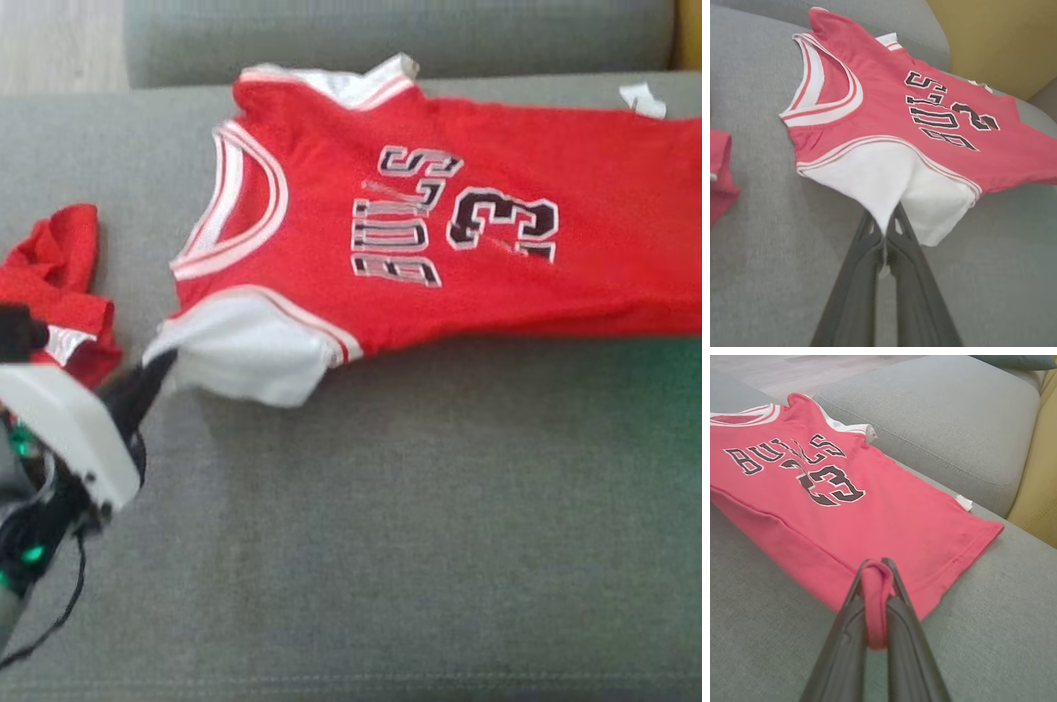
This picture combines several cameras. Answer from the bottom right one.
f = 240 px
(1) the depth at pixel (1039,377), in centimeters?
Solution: 143.9
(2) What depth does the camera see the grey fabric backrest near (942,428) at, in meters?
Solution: 0.571
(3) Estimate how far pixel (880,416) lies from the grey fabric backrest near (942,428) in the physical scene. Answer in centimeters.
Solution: 14.5
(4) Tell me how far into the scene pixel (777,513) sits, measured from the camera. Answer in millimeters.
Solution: 195
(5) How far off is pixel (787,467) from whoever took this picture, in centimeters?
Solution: 26.8
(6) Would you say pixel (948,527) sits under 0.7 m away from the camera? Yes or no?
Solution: yes
